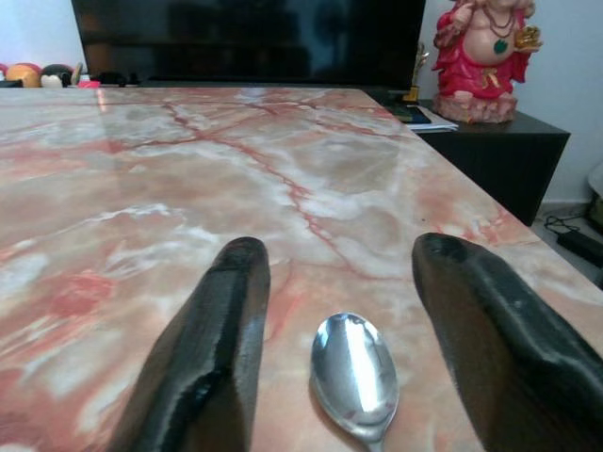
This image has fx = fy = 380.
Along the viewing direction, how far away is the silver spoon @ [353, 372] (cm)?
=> 16.9 cm
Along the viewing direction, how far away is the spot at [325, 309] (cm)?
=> 22.4 cm
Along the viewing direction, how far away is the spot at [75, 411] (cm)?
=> 16.3 cm
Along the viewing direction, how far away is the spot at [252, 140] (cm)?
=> 48.0 cm
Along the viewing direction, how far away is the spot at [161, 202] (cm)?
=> 32.9 cm
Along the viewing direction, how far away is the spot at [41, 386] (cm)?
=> 17.3 cm
